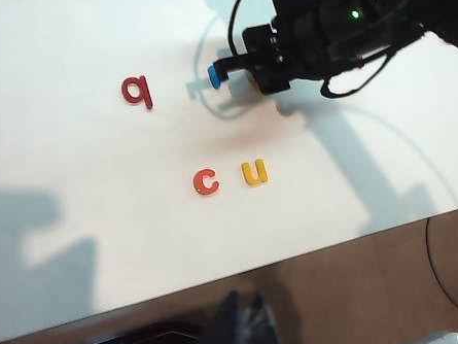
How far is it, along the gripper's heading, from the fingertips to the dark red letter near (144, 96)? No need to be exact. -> The dark red letter near (144, 96) is 32 centimeters ahead.
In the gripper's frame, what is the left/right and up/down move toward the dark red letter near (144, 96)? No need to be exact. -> To center the dark red letter near (144, 96) on the tool axis, the gripper moves 13 centimeters to the left and 11 centimeters down.
